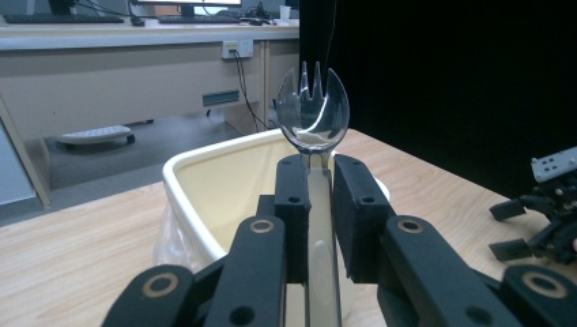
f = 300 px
**Question:** Estimate depth: pixel (x=72, y=245). Answer in m.
**Answer:** 0.4

**Question:** Estimate depth: pixel (x=385, y=79). Answer in m.
**Answer:** 1.4

**Question:** Estimate depth: pixel (x=264, y=82). Answer in m.
**Answer:** 1.8

